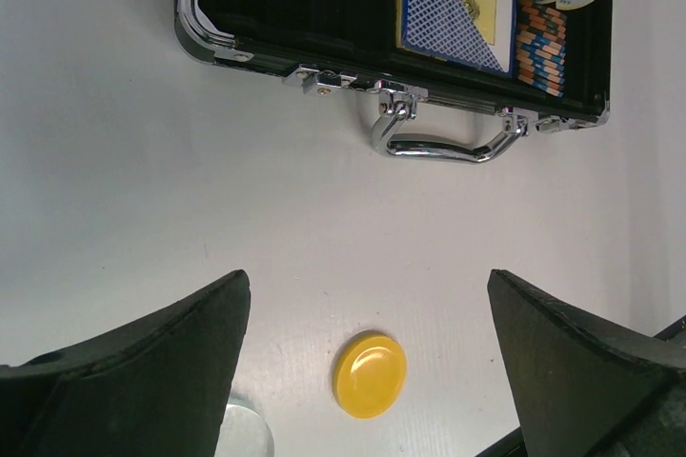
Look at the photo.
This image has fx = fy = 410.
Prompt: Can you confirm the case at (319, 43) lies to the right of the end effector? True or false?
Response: False

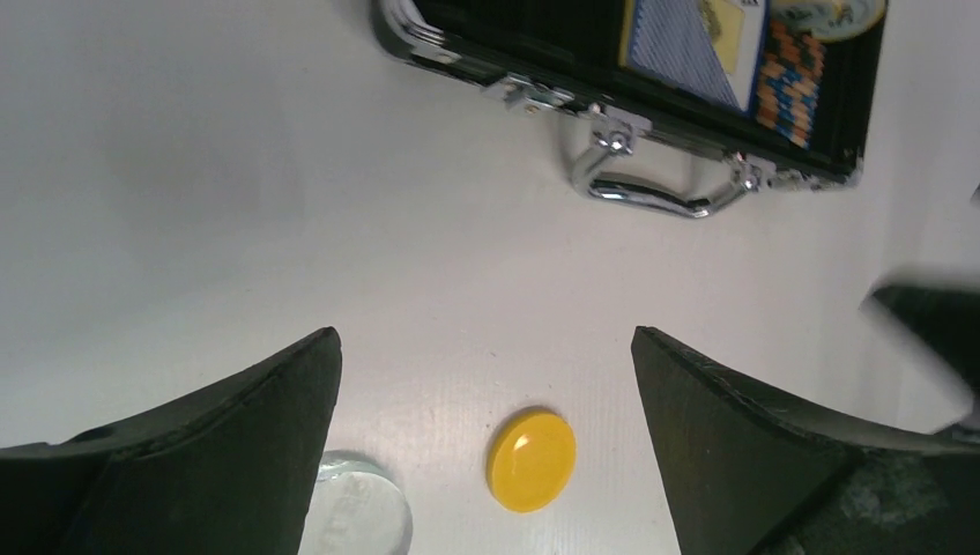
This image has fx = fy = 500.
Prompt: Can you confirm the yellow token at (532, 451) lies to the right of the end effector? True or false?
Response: True

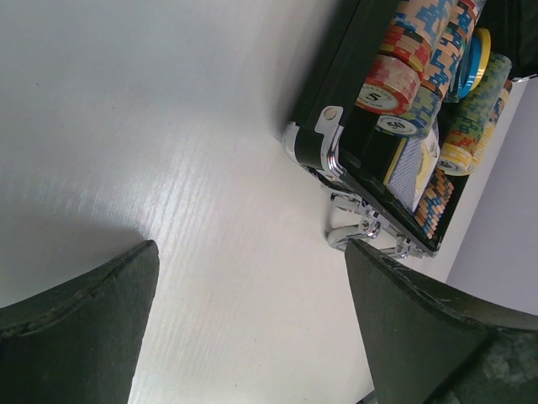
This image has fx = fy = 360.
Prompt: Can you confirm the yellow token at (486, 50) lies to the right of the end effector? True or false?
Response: True

